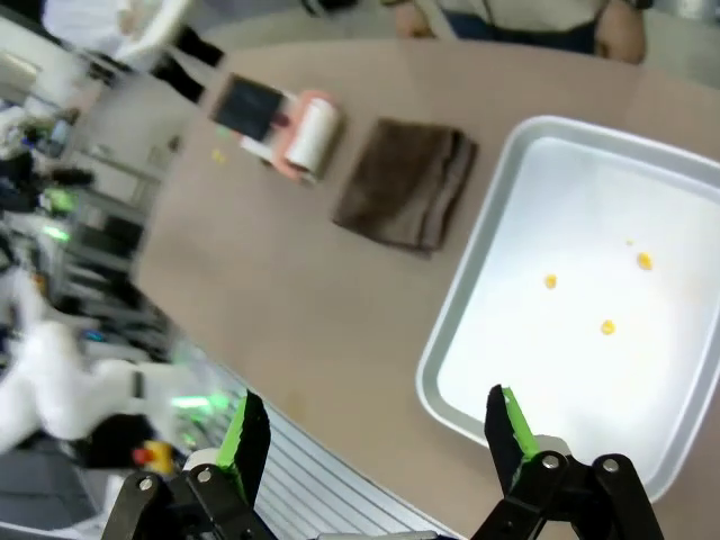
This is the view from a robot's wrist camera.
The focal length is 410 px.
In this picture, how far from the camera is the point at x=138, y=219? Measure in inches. 85.0 inches.
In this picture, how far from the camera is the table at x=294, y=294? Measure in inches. 23.1 inches.
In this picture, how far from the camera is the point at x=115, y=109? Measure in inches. 142.9 inches.
